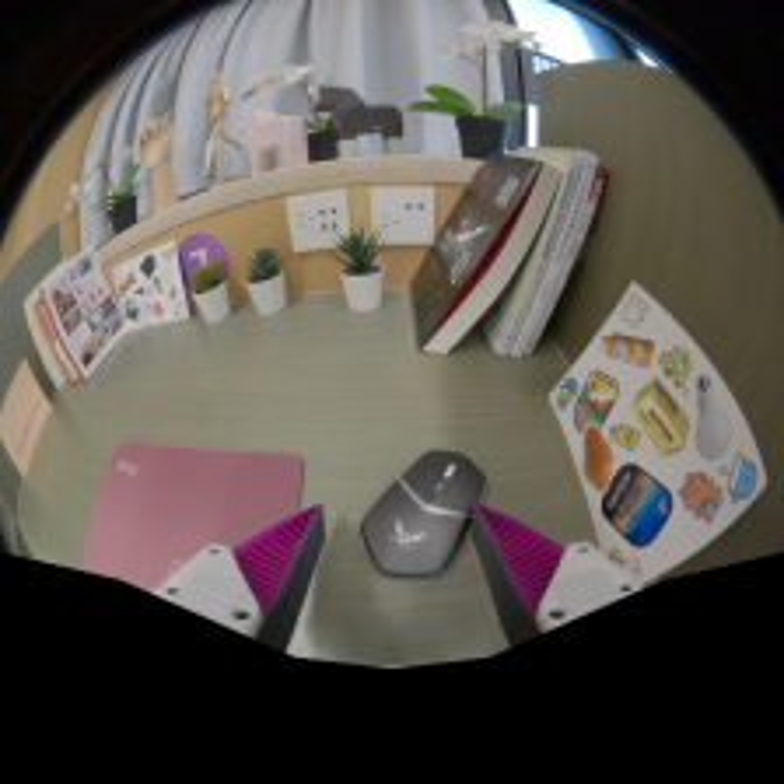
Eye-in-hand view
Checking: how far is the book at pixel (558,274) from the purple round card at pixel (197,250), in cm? 52.9 centimetres
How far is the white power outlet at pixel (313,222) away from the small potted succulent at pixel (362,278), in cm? 12.3 centimetres
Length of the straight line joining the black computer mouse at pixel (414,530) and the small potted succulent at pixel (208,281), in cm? 45.9 centimetres
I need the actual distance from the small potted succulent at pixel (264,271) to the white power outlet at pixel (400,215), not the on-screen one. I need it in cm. 21.1 centimetres
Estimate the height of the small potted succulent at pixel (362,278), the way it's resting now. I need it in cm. 9.5 centimetres
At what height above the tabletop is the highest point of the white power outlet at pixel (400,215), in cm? 15.0 centimetres
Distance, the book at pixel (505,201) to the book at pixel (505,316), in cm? 12.8 centimetres
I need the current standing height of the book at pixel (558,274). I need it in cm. 21.5 centimetres
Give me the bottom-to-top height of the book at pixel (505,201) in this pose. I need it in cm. 21.2 centimetres
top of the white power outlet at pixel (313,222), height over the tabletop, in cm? 15.2 centimetres
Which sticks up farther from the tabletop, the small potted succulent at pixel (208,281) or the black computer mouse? the small potted succulent
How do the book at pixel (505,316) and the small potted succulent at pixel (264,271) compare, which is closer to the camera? the book
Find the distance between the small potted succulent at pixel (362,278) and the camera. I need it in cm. 37.8 centimetres
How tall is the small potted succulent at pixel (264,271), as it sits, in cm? 9.3 centimetres
